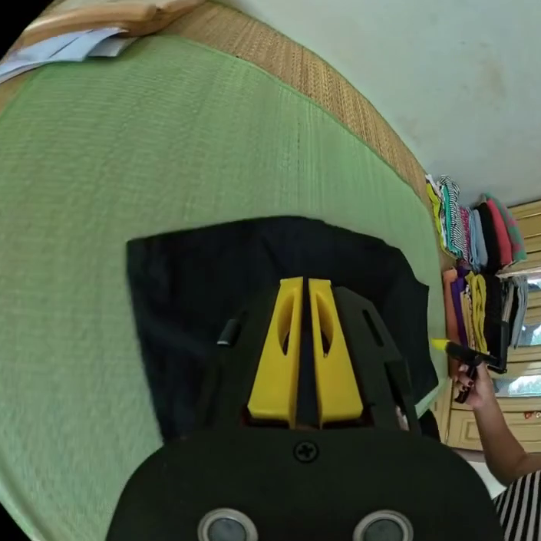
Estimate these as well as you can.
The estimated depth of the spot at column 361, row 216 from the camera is forty-five centimetres.
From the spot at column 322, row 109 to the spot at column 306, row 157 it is twenty-one centimetres.
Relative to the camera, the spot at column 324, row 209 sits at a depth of thirty-eight centimetres.
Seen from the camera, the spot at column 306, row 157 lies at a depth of thirty-nine centimetres.
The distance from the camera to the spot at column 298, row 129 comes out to thirty-nine centimetres.
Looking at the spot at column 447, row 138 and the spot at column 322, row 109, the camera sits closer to the spot at column 322, row 109.
